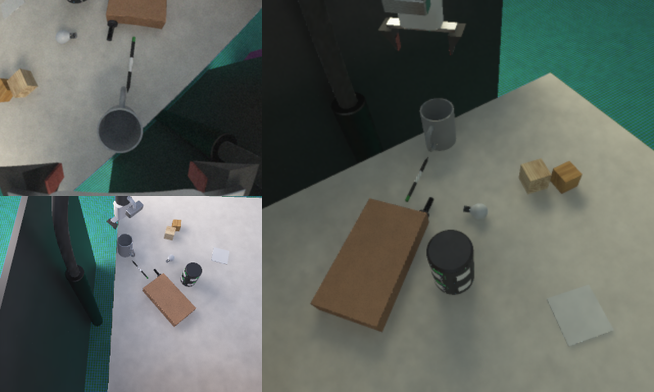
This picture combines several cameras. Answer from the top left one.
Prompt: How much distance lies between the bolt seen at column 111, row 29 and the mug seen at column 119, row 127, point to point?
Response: 21.4 cm

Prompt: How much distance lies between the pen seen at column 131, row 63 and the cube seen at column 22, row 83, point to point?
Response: 23.7 cm

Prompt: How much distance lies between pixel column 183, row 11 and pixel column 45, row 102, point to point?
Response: 40.0 cm

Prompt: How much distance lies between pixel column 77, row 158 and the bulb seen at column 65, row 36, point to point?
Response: 27.7 cm

